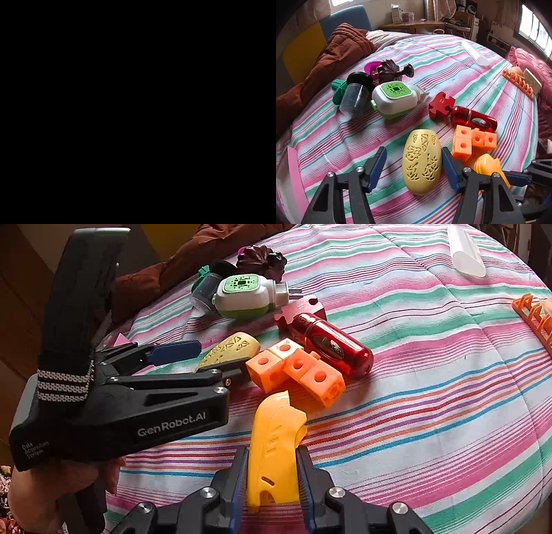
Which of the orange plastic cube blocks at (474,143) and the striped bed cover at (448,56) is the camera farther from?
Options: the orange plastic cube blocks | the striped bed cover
the striped bed cover
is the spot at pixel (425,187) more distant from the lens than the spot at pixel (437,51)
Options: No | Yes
No
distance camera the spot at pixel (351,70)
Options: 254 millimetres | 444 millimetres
254 millimetres
